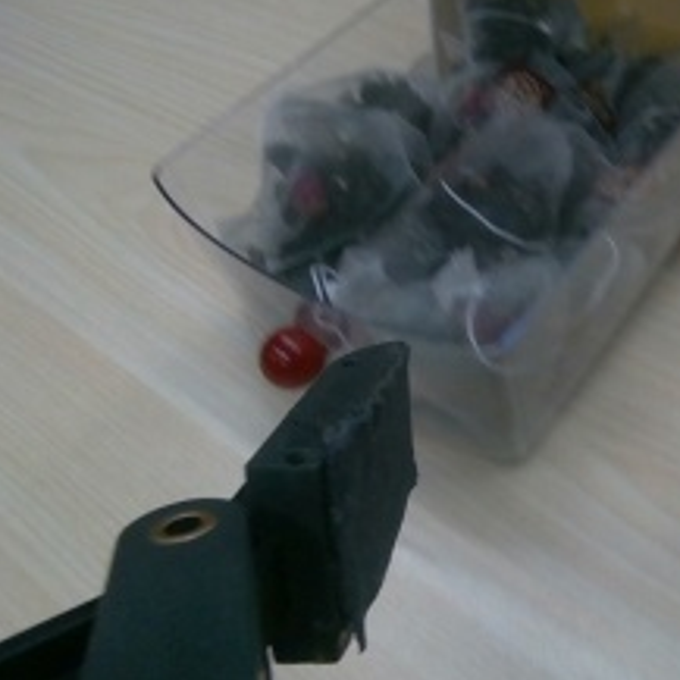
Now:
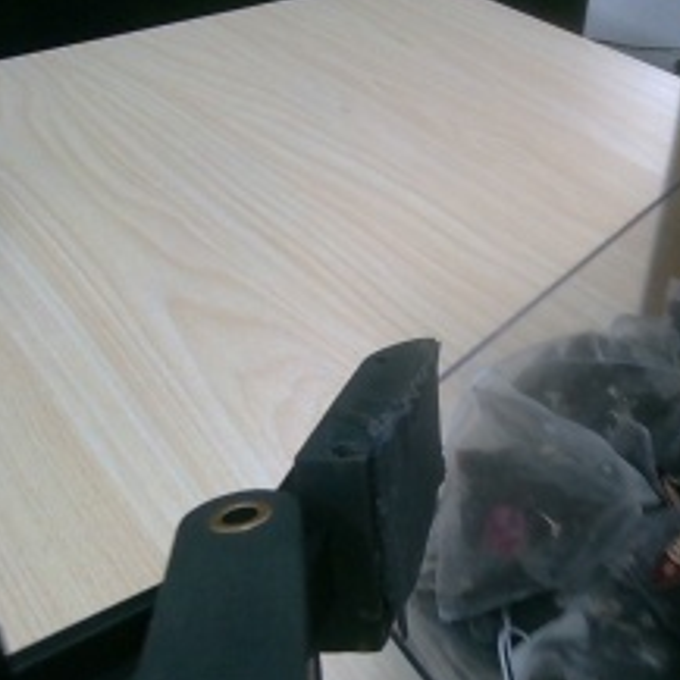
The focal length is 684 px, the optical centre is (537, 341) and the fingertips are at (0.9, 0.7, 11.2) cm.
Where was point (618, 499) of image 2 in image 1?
[401, 181]
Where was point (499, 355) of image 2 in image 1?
[294, 88]
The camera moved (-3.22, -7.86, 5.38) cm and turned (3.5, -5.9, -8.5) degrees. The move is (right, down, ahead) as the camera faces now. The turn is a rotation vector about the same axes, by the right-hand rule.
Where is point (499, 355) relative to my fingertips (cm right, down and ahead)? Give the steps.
Match in image 1: (294, 88)
Lens distortion: small
Corrected for the turn = (294, 88) rotated by (-3.5, 5.9, 8.5) degrees = (409, 114)
Disparity in y = 114 - 355 = -241 px
Pixels from centre = 114 - 341 = -227 px
Depth = (focal length · move down - pixels from centre · move ahead) / disparity = (684 · (-7.86) - (-227) · 5.38) / (-241) = (-5376.24 - (-1221.26)) / (-241) = -4154.98 / (-241) = 17.2 cm
Right of the camera = (x - centre x) · depth / focal length = (499 - 537) · 17.2 / 684 = -1.0 cm
Down from the camera = (y - centre y) · depth / focal length = (355 - 341) · 17.2 / 684 = 0.4 cm
Offset = (right, down, depth) - fingertips = (-1.0, 0.4, 17.2) - (0.9, 0.7, 11.2) = (-1.9, -0.3, 6.0) cm
Would closing now pinch that exact spot? no
